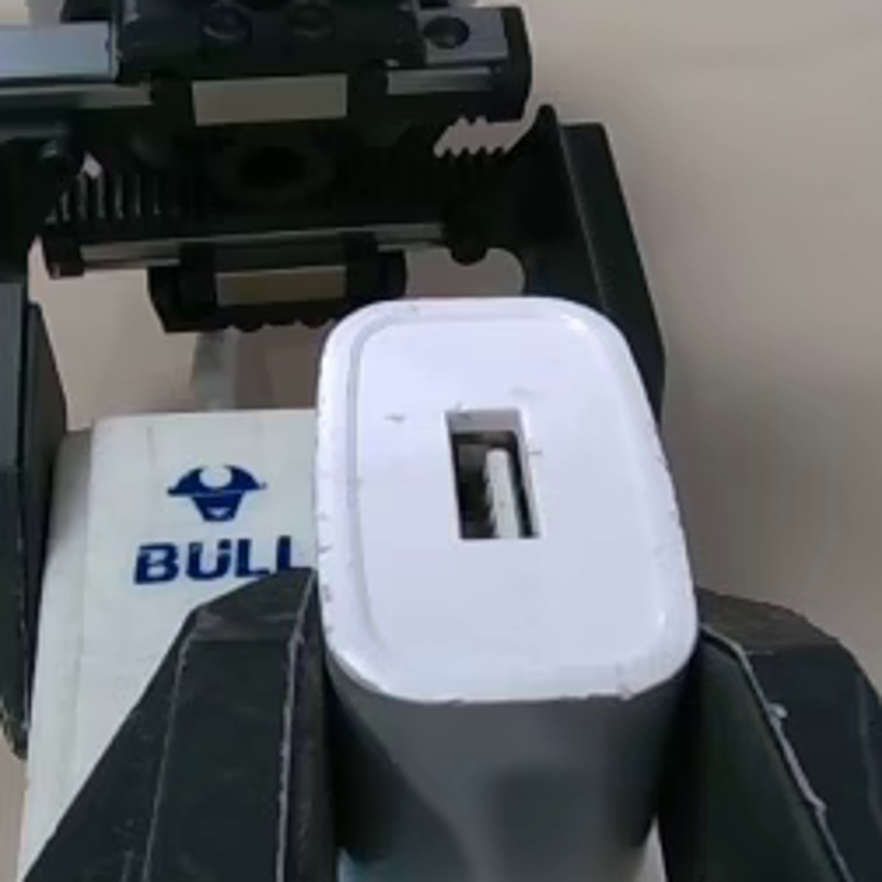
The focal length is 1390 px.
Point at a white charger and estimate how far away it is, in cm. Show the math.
Pixel: (505, 579)
Edge pixels: (334, 684), (684, 663)
Span in the image = √((684 − 334)² + (684 − 663)²) = 351 px
True span ≈ 2.1 cm
Distance = focal length × true span / span in the image = 1390 × 2.1 / 351 = 8.3 cm
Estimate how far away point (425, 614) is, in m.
0.085
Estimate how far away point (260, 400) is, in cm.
19.6
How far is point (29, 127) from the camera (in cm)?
16.9
